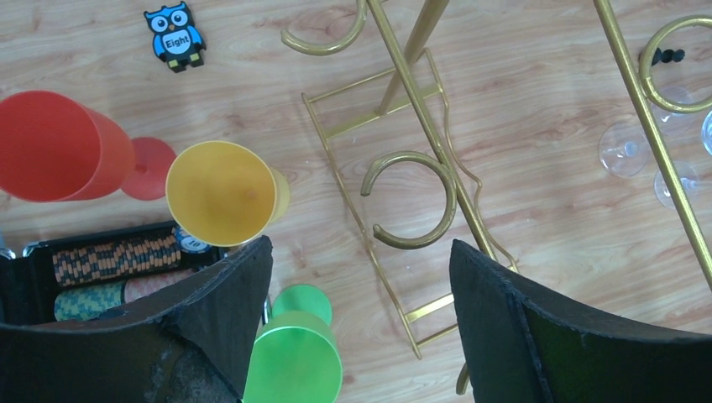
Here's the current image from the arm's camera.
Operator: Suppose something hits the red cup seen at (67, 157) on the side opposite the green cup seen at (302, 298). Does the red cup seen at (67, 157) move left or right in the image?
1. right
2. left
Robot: 1
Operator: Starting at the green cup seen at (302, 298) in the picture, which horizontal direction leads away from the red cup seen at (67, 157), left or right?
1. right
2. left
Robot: 1
